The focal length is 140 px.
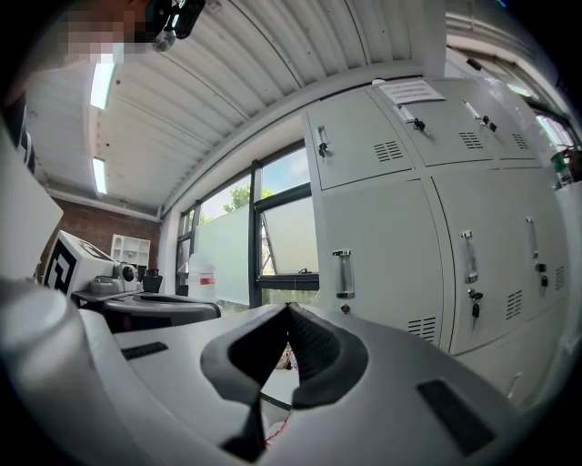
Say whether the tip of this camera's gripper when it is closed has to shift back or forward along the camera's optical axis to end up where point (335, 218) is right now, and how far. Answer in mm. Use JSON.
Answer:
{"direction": "forward", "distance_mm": 223}

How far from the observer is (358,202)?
308mm

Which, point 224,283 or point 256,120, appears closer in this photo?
point 256,120

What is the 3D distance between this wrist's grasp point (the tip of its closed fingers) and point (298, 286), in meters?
1.052

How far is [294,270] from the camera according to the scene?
1.342 metres

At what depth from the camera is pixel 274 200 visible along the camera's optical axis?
54.32 inches

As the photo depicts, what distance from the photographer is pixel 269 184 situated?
1589 millimetres

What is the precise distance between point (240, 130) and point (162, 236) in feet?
10.260

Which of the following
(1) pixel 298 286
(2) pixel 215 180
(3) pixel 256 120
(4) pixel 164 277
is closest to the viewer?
(1) pixel 298 286

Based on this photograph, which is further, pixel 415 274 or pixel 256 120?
pixel 256 120

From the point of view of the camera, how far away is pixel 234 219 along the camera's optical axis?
1.766 metres

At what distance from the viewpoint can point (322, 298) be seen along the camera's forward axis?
32.3 cm

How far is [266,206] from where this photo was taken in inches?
56.60

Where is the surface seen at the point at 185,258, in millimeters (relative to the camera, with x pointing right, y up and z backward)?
(-2144, -475, -2422)

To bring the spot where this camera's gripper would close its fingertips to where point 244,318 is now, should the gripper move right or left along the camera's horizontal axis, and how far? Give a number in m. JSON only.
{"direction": "left", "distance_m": 0.022}

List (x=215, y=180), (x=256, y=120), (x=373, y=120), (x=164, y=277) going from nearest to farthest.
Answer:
(x=373, y=120), (x=256, y=120), (x=215, y=180), (x=164, y=277)

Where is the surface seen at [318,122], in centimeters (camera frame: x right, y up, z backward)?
(10.7, 42.3, -42.3)

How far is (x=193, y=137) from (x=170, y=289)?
9.668 ft

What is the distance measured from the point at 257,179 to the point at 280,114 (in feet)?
2.581

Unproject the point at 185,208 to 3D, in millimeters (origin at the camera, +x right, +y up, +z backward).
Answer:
(-2377, 617, -2677)

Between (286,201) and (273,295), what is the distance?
38.65 inches

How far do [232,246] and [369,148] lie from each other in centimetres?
174.4

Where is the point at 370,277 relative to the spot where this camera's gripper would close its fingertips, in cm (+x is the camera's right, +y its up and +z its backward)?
(18.0, -3.6, -15.9)

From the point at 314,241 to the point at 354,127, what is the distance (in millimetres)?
984

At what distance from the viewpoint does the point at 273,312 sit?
0.091 m

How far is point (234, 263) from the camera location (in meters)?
1.651

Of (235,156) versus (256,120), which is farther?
(235,156)
